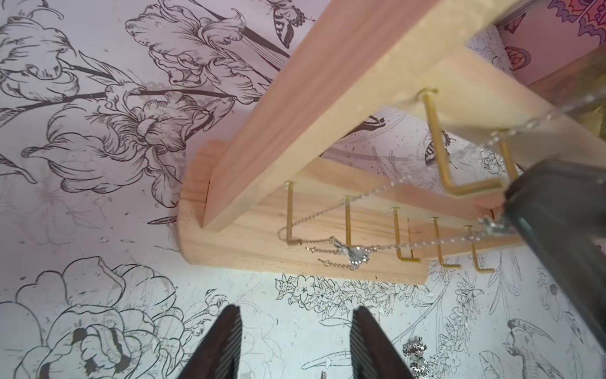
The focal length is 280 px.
Input: Depth to the spot at pixel (x=482, y=136), please. Use centimetres. Reply in plain English.
Output: 11 cm or so.
Input: distance camera the spot at pixel (x=58, y=248)
Use centimetres. Reply in plain English.
Output: I'd say 17 cm.
Input: Depth to the spot at pixel (x=139, y=7), please. Use centimetres. Reply in plain English.
Output: I'd estimate 22 cm.
